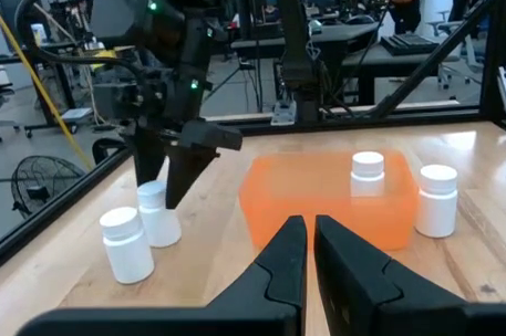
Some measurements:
if the hand moves 50 cm straight ahead, does it still fall short of the round white cap @ (439,176)
Yes or no? Answer: no
How much do the fingers need to go left or right to get in line with the round white cap @ (439,176)? Tell me briefly. Answer: About 15.9 cm right, I think.
